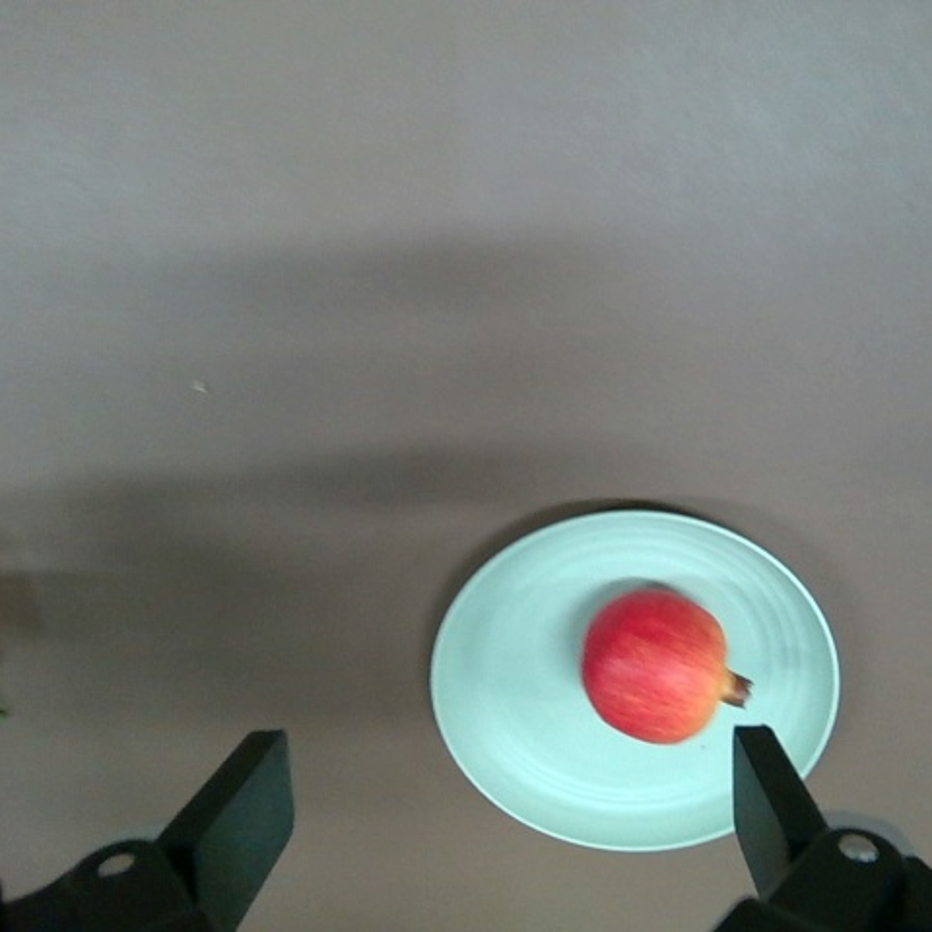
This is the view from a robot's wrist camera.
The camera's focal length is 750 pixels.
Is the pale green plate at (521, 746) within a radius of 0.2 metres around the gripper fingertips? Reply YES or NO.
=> NO
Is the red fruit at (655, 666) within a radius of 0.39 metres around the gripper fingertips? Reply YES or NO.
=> YES
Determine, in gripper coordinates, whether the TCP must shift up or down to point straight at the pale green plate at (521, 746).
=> down
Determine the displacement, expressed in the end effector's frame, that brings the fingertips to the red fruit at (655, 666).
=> 0.057 metres to the right, 0.058 metres down and 0.191 metres forward
